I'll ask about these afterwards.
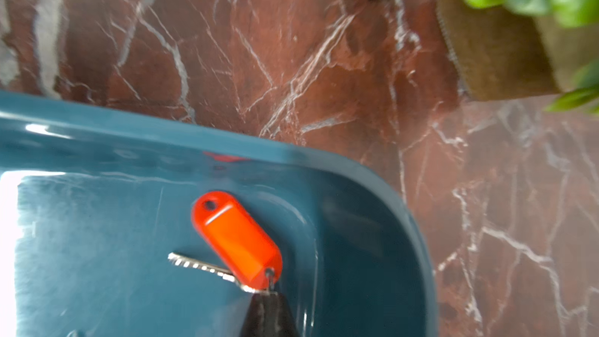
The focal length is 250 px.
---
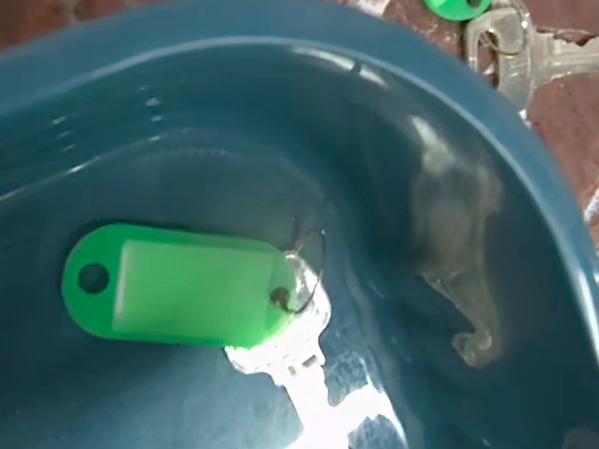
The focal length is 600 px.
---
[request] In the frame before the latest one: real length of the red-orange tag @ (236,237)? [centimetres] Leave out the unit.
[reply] 5.0
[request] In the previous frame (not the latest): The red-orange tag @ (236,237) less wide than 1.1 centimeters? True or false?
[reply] False.
